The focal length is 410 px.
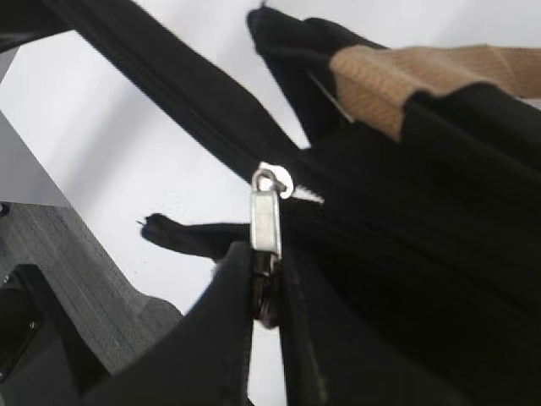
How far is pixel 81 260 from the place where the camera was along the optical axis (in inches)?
69.65

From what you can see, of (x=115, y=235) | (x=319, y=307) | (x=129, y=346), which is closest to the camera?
(x=319, y=307)

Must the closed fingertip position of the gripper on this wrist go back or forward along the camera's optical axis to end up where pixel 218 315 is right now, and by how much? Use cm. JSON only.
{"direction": "back", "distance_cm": 4.1}

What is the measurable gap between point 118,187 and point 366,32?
0.296m

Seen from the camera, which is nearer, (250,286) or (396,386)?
(396,386)

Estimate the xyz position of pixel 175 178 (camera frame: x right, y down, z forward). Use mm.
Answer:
(-96, -10, 410)

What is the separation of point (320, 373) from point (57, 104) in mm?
543

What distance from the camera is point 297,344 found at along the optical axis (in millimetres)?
76

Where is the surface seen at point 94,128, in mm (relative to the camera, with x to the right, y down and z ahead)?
(-203, -67, 475)

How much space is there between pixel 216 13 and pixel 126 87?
133mm

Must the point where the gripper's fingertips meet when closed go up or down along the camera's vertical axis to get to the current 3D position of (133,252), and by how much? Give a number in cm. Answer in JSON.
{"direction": "down", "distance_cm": 4.2}

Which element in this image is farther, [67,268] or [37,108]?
[67,268]

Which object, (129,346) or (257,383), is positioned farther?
(129,346)

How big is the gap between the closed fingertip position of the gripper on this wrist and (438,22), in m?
0.255

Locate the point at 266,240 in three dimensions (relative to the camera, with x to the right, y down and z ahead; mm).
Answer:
(-2, 14, 110)

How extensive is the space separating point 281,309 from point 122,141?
38.9cm

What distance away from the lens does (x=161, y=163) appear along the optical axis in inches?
16.56

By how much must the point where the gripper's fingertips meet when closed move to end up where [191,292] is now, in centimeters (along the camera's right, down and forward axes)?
(-7.5, 7.3, 27.1)

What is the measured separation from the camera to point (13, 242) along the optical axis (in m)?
2.021

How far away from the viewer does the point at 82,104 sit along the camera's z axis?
0.489 m

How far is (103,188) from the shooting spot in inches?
18.20

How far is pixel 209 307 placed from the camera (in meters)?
0.083

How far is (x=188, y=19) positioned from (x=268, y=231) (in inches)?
14.18

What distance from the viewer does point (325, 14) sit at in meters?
0.340

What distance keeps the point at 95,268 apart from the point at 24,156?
38.30 inches

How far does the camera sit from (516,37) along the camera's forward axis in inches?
10.68

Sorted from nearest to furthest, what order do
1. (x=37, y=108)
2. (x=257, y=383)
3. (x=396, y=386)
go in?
(x=396, y=386) → (x=257, y=383) → (x=37, y=108)
